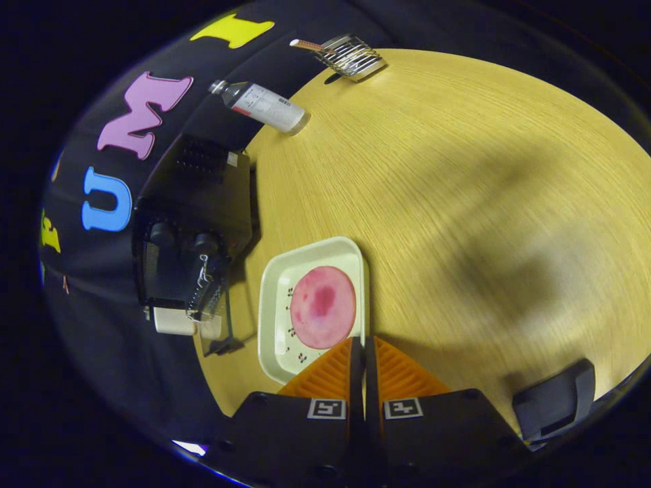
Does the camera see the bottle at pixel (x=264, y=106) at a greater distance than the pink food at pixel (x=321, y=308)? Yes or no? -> yes
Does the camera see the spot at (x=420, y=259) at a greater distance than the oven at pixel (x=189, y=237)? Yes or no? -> no
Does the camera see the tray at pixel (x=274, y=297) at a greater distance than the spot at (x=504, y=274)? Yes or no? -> yes
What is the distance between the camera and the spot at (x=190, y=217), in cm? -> approx. 24.9 cm
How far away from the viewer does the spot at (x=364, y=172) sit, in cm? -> approx. 20.3 cm
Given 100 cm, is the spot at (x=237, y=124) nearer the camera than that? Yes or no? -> yes
